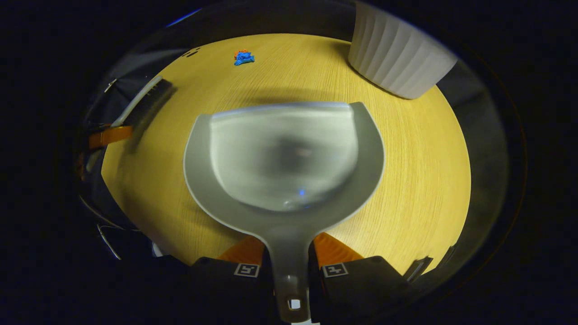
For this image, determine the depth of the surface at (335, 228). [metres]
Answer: 0.138 metres
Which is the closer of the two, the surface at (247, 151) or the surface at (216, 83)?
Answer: the surface at (247, 151)
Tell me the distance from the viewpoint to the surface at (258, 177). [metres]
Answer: 0.155 metres
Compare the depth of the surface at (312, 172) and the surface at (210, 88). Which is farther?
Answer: the surface at (210, 88)
